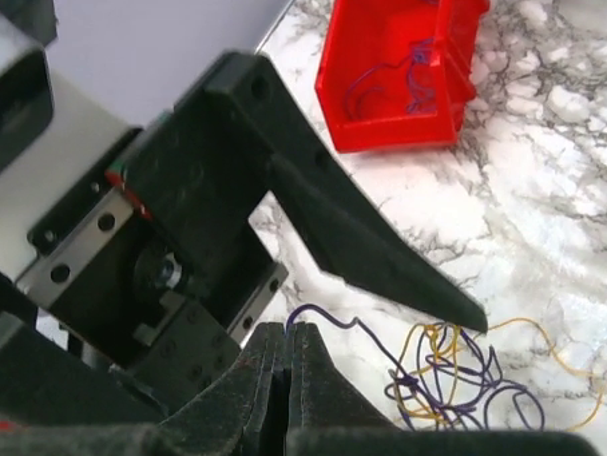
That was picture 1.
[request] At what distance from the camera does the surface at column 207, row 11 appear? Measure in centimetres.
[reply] 68.2
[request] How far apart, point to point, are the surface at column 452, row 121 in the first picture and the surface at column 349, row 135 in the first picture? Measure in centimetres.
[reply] 9.9
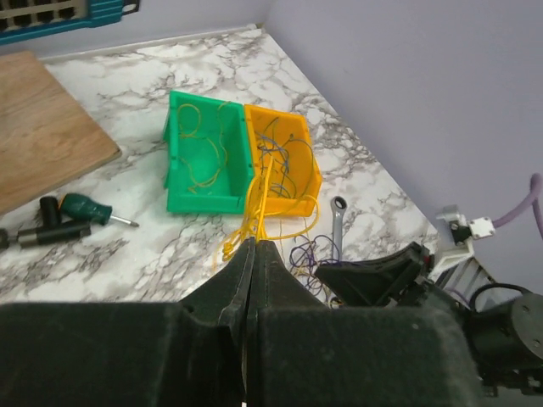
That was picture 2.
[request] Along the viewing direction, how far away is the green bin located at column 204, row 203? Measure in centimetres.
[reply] 48.7
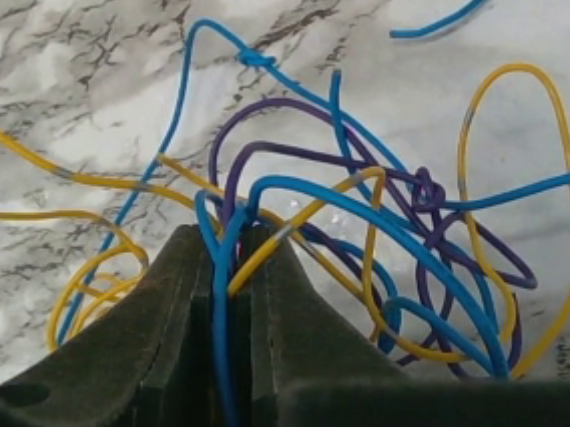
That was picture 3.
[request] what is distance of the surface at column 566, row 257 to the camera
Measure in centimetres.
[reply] 18.7
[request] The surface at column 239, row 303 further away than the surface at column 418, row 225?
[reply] No
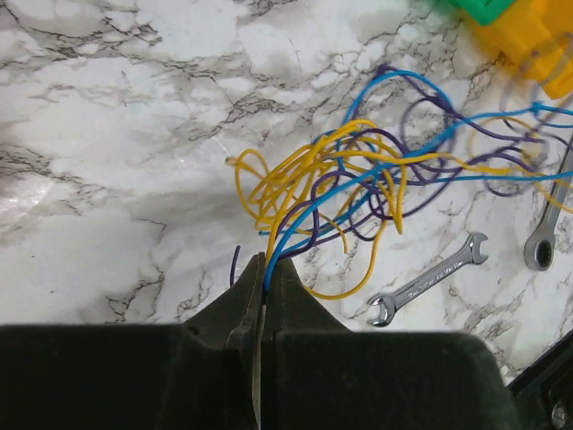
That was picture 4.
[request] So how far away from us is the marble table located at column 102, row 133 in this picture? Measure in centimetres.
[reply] 18.6
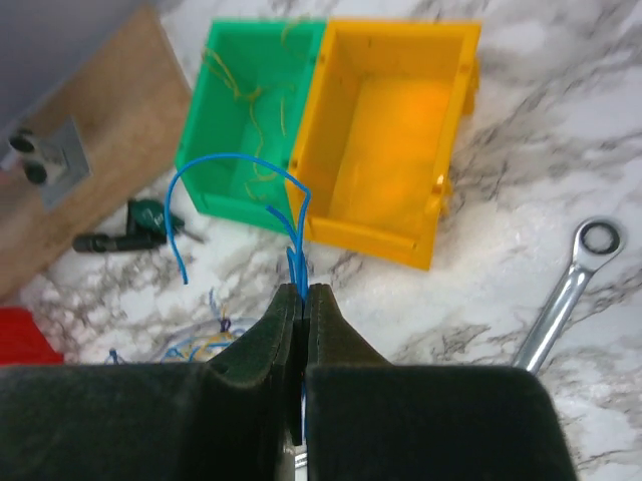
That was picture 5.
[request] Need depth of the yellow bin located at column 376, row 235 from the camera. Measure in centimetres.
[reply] 31.7
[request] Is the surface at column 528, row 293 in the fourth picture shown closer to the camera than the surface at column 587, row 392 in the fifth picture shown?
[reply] No
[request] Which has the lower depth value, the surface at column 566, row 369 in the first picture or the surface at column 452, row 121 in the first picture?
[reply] surface at column 566, row 369 in the first picture
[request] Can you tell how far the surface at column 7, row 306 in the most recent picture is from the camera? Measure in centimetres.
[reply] 56.1
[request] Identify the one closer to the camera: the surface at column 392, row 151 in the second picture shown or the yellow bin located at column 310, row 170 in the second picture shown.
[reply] yellow bin located at column 310, row 170 in the second picture shown
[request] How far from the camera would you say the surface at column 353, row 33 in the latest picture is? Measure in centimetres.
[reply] 30.9
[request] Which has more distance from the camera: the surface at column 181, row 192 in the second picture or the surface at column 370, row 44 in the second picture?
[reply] surface at column 370, row 44 in the second picture
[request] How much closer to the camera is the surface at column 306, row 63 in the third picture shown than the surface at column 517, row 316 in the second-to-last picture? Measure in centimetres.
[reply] 14.0
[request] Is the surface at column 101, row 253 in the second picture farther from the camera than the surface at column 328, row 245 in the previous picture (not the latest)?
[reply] Yes
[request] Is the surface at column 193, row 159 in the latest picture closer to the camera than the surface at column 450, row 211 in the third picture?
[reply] No
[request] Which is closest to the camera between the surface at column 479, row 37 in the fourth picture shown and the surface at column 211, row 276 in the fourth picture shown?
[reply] surface at column 211, row 276 in the fourth picture shown
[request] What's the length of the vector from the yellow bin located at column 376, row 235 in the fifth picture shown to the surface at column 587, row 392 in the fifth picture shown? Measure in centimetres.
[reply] 19.5
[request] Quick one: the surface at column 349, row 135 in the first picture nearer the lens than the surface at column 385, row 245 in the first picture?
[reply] No
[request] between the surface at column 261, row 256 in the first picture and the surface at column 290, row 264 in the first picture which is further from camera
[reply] surface at column 290, row 264 in the first picture
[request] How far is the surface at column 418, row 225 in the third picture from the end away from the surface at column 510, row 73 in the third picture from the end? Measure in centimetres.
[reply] 4.6
